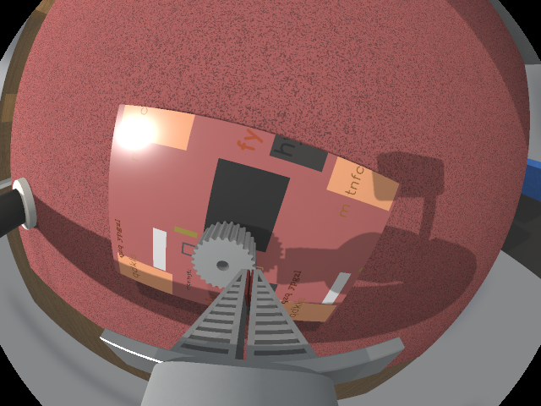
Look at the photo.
- The book near column 248, row 186 — depth? Report lengths in inches. Tell me briefly.
- Close to 4.7 inches.
- Which is closer: the point at column 270, row 116, the gear near column 224, row 251? Answer in a sentence.
- Pretty sure it's the gear near column 224, row 251.
- Compute the depth of the point at column 191, row 216 in camera coordinates. Report lengths in inches. Tell me briefly.
- Looks like 4.9 inches.
- Distance between the book near column 248, row 186 and the gear near column 224, row 251 please
Report lengths in inches. Tell me briefly.
- Looks like 1.7 inches.
